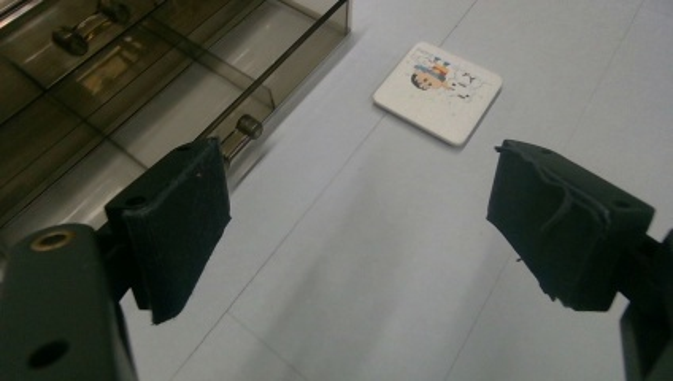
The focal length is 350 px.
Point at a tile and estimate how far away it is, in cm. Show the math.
Pixel: (437, 91)
Opposite edges: (395, 67), (483, 114)
Size in the image = sqrt((483 - 395)^2 + (114 - 67)^2) = 100 px
True size ≈ 5.8 cm
Depth = focal length * true size / size in the image = 350 * 5.8 / 100 = 20.3 cm
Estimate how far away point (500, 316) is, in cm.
14.9
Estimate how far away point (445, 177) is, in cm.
17.8
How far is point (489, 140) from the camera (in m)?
0.19
